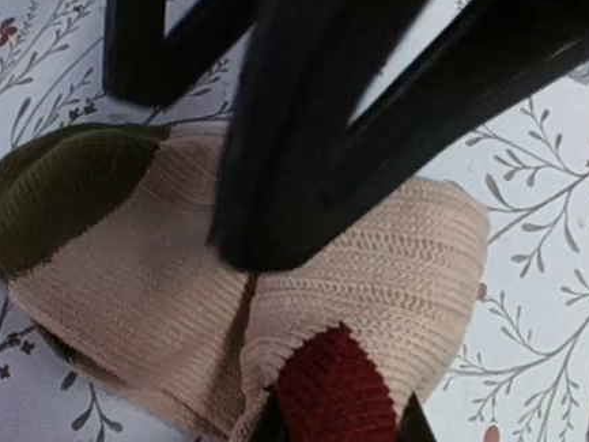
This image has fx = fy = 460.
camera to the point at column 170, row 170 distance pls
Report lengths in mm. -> 114mm
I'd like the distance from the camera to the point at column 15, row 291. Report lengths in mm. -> 85mm
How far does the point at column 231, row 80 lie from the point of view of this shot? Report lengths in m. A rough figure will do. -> 0.15m
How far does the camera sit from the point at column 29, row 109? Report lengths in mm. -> 134mm
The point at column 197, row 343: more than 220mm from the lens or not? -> No
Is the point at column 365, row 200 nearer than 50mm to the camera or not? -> No
